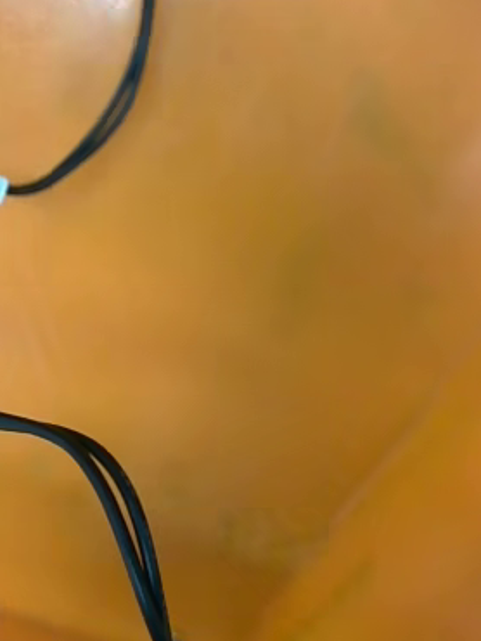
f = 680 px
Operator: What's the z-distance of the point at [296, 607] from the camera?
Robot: Its depth is about 19.2 centimetres.
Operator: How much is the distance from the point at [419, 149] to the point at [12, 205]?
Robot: The distance is about 8.8 centimetres.
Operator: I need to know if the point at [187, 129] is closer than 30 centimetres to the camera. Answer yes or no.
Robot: Yes
